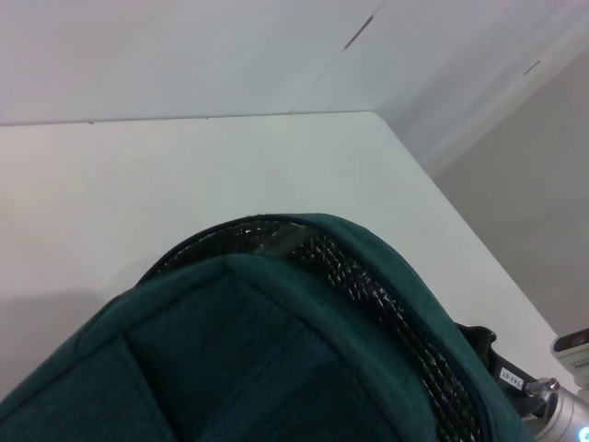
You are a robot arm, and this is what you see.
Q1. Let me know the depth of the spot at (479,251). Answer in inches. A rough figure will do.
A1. 32 in.

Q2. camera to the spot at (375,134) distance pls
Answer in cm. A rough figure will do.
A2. 81 cm.

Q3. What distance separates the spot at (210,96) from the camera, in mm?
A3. 530 mm.

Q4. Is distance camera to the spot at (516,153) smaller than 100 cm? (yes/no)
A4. No.

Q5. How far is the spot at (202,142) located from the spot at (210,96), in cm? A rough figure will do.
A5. 4 cm.

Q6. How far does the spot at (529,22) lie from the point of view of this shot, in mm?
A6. 915 mm.

